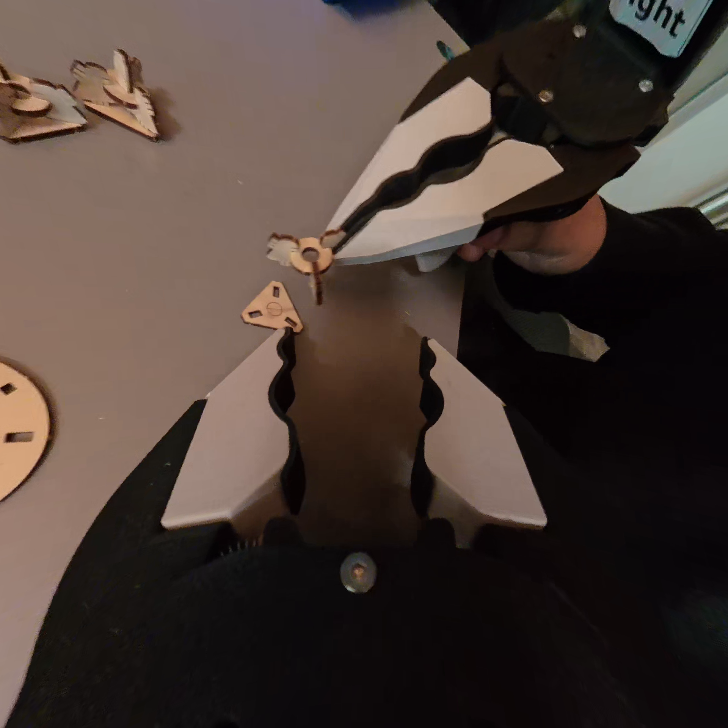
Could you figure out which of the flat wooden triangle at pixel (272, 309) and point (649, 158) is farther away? Point (649, 158)
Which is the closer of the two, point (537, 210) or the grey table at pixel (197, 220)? Point (537, 210)
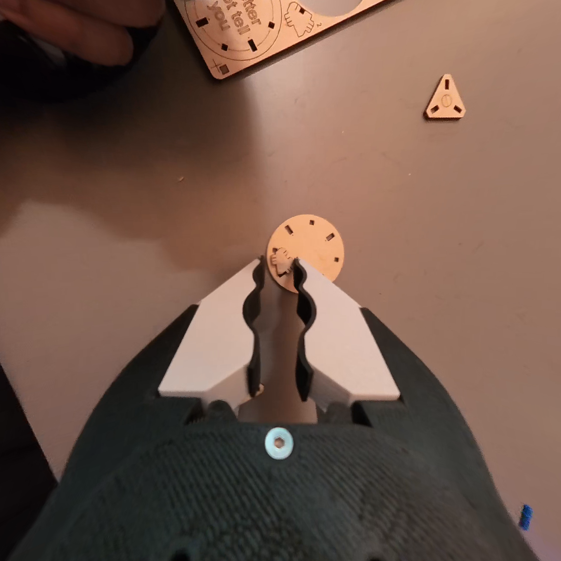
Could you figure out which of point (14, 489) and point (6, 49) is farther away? Point (14, 489)
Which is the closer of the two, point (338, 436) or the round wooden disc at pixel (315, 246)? Point (338, 436)
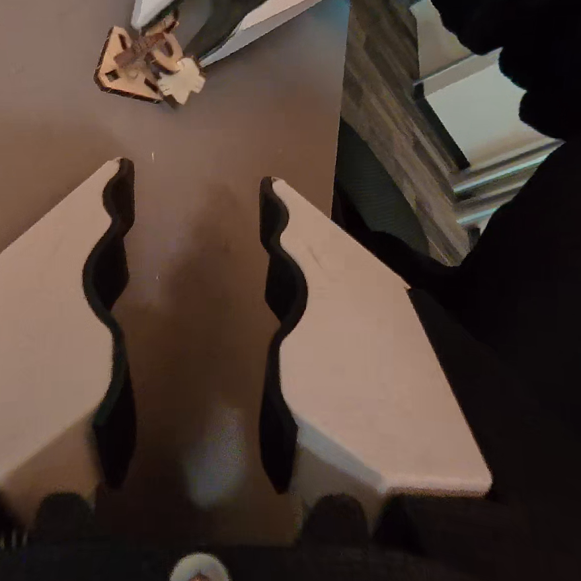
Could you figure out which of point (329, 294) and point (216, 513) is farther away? Point (216, 513)
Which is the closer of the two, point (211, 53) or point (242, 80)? Point (211, 53)
